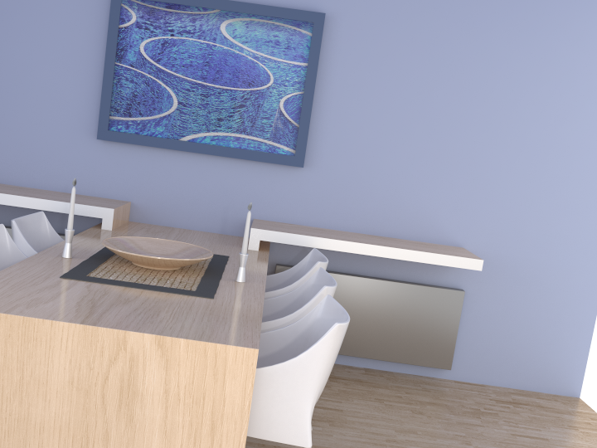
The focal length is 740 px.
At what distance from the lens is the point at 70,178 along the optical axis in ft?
14.6

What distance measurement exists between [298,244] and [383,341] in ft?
3.05

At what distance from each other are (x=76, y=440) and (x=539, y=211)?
325 centimetres

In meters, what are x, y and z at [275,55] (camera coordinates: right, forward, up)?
(-0.14, 4.34, 0.99)

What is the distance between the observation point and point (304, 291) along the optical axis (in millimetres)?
3407

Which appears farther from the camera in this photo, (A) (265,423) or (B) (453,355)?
(B) (453,355)

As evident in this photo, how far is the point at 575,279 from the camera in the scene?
4606 mm

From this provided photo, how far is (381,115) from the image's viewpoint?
4461mm

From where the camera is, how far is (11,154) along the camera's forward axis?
444cm

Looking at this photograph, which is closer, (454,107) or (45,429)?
(45,429)

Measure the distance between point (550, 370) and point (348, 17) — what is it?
2.50m

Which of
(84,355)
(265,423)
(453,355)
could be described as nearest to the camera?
(84,355)

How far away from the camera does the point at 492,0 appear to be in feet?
14.4

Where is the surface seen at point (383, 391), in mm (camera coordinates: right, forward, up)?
(488, 4244, -963)

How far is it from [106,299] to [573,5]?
10.9 ft

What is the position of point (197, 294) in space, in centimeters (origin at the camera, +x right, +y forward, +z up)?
(-39, 280, -27)

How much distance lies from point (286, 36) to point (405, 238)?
1411 mm

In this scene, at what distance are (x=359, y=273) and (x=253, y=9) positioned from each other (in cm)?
170

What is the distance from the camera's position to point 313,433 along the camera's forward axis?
3469mm

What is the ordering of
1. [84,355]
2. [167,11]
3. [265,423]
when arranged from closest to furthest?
1. [84,355]
2. [265,423]
3. [167,11]

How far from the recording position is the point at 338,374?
442 centimetres

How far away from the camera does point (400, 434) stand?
3629mm

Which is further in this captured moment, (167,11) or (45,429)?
(167,11)
